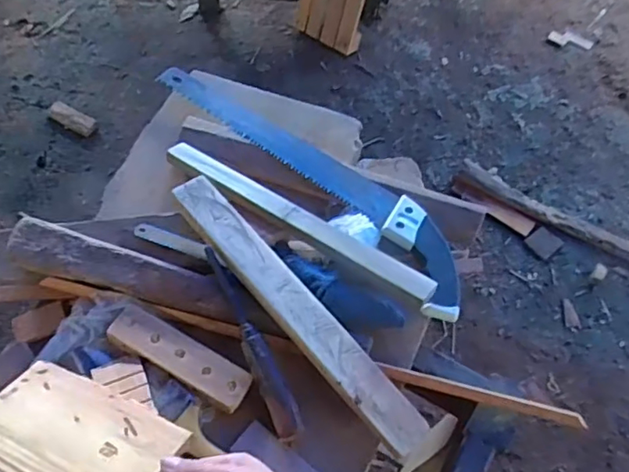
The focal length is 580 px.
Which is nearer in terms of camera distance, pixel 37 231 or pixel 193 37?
pixel 37 231

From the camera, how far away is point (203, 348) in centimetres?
62.9

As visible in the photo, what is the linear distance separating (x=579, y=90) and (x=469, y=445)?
1594 mm

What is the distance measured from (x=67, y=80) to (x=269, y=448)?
5.136 feet

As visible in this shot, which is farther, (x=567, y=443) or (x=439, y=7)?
(x=439, y=7)

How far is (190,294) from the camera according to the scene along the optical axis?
0.643 m

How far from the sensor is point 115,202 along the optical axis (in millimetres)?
753

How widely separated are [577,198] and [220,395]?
1.354 meters

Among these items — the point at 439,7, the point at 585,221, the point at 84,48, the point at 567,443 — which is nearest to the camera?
the point at 567,443

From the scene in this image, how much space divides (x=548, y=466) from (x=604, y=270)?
1.790 ft

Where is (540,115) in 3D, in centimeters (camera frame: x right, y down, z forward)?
(71.2, -38.0, 181.8)

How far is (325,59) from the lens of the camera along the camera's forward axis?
1903mm

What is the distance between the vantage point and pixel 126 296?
0.652 meters

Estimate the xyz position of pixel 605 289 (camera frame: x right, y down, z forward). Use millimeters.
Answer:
(752, 139, 1492)

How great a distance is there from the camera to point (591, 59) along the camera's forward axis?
1.984 m

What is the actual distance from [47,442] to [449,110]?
5.154ft

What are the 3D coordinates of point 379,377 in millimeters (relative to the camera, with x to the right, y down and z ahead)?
(68, 150, 608)

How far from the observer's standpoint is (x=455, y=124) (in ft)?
5.882

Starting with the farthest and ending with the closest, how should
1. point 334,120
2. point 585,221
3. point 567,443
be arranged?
point 585,221, point 567,443, point 334,120

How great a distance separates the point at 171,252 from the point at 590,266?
4.002ft

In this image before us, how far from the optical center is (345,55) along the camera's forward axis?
190.0 centimetres

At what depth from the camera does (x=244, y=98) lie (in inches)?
33.23
